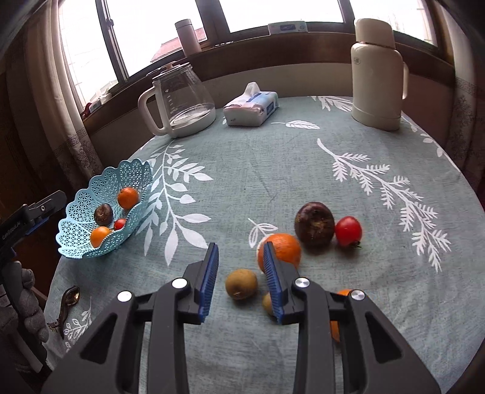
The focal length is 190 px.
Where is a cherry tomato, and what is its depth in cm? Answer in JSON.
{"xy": [348, 231], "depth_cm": 14.7}
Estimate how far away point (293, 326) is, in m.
0.120
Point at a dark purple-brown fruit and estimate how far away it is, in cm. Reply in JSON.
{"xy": [315, 226], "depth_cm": 16.2}
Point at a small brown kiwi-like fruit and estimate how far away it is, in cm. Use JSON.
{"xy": [241, 284], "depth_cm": 14.0}
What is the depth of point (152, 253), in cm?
21.0
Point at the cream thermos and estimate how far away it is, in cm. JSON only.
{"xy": [376, 75], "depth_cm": 22.4}
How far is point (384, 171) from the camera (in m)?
0.208
